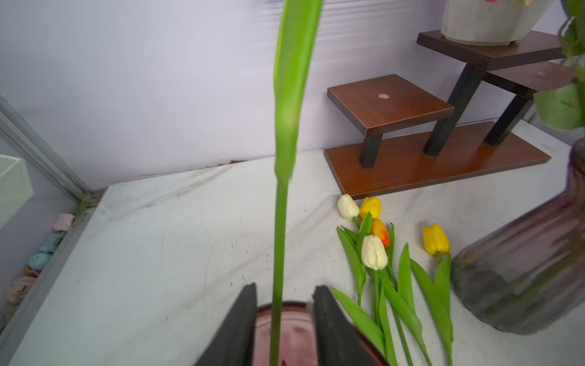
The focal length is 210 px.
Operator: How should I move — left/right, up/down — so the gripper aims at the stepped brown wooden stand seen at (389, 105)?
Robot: Slide 16.9 cm right and 3.9 cm up.
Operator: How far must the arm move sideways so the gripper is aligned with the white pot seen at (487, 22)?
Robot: Estimate: 27.2 cm right.
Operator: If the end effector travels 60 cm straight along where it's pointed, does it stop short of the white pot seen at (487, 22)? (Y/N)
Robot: N
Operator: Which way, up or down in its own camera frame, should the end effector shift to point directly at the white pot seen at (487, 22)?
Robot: Nudge it up.
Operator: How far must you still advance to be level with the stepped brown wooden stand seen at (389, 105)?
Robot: Approximately 29.5 cm.
